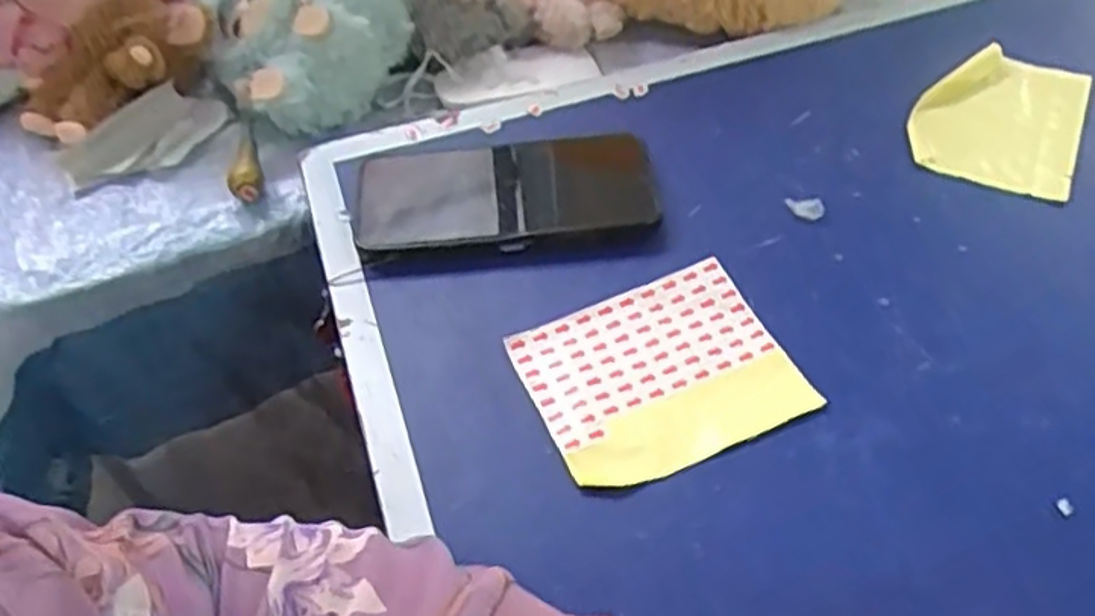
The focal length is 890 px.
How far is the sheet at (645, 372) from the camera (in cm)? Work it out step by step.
Opposite edges: (545, 427), (767, 329)
Physical span ≈ 11.7 cm
Span in the image = sqrt((767 - 545)^2 + (427 - 329)^2) = 243 px
Depth = focal length * physical span / span in the image = 890 * 11.7 / 243 = 42.9 cm
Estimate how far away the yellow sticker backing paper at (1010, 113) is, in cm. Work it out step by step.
Opposite edges: (910, 112), (1077, 157)
Physical span ≈ 10.4 cm
Span in the image = sqrt((1077 - 910)^2 + (157 - 112)^2) = 173 px
Depth = focal length * physical span / span in the image = 890 * 10.4 / 173 = 53.5 cm
